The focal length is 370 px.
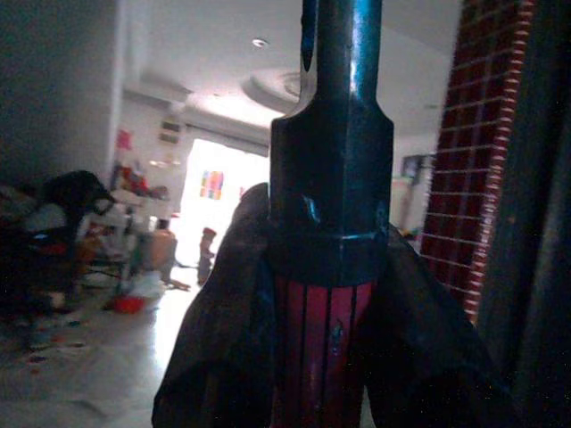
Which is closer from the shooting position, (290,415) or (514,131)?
(290,415)

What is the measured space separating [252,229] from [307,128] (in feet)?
0.077

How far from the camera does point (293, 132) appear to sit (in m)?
0.061

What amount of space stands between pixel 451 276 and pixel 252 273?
0.836 metres

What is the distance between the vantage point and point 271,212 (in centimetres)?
6.5

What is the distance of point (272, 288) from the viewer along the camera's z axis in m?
0.064

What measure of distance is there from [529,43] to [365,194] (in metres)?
0.883

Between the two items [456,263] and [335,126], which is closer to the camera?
[335,126]

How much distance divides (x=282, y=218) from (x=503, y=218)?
2.737ft

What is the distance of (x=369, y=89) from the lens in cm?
6.3

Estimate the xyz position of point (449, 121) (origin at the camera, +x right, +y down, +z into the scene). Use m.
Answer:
(0.372, -0.215, 0.839)

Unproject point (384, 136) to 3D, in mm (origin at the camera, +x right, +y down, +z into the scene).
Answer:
(17, -14, 64)

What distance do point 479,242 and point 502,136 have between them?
221 millimetres

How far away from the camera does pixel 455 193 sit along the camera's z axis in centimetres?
80.8

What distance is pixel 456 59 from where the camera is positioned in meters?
0.837

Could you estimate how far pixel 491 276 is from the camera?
2.524ft

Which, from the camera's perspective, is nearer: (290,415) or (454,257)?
(290,415)

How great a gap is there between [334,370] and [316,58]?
2.20 inches

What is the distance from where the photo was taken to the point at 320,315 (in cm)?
6.5

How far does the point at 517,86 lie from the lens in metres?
0.731

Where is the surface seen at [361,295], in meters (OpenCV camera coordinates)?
(0.013, 0.015, 0.065)
